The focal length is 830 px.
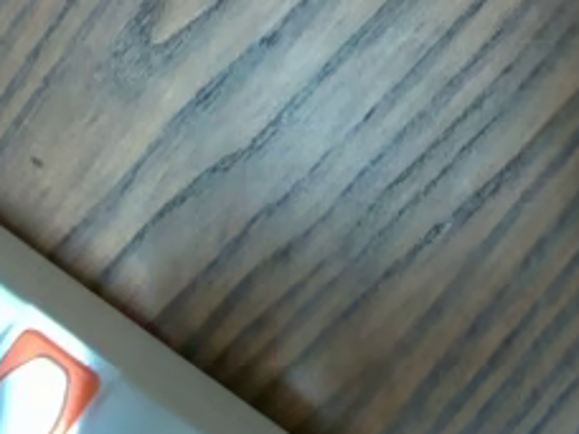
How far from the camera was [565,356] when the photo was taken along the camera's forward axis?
136 millimetres

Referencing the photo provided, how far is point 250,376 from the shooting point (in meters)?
0.15

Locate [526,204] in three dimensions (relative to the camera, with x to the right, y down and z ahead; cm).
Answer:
(4.0, -0.2, 13.4)

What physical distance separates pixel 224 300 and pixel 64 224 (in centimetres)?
3.3

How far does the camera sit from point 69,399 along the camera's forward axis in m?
0.13

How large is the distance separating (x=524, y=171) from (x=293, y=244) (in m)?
0.04

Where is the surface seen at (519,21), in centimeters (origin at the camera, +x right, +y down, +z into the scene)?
(3.8, -3.2, 13.1)

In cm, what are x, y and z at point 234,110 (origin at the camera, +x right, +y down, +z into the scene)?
(-0.9, -1.9, 14.4)

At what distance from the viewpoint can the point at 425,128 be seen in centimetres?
13.7

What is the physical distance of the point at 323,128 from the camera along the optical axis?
141 millimetres

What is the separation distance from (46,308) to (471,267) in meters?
0.07

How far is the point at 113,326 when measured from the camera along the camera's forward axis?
14.6cm

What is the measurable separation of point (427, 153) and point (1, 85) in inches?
3.12

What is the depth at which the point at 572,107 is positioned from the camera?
0.13 m

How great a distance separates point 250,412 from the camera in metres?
0.14

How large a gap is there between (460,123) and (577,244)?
0.091 ft

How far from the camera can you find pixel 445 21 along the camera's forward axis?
0.13 metres

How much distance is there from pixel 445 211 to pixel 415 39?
0.097ft
